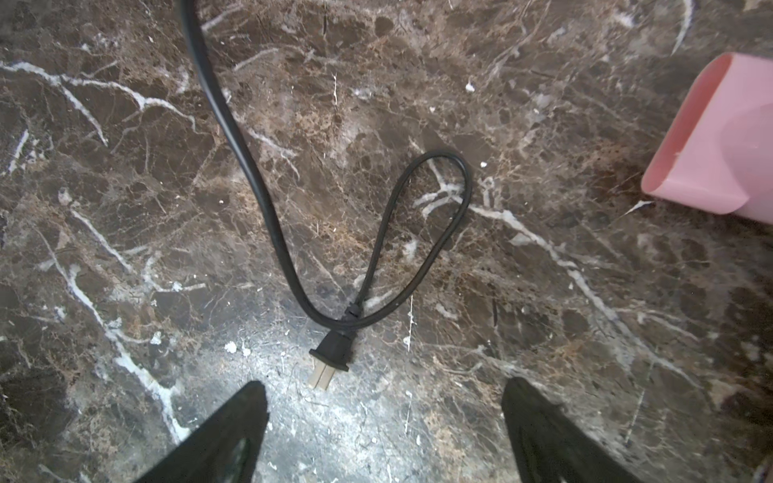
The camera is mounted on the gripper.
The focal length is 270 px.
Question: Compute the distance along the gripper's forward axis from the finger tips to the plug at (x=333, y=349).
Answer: That'd be 71 mm.

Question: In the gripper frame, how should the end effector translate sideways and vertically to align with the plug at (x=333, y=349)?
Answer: It's 37 mm left and 57 mm down in the gripper's frame.

